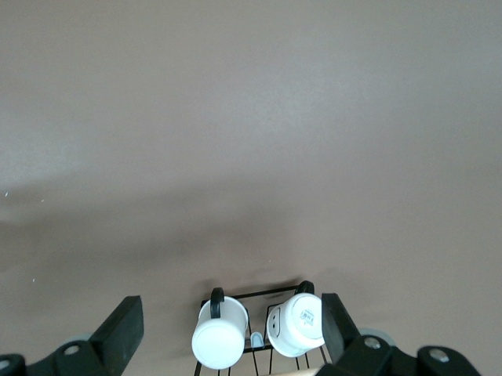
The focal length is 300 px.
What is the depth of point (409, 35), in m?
0.554
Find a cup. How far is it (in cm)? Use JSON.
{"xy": [218, 337], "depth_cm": 48.1}
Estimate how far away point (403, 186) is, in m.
0.601
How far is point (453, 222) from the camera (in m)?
0.612
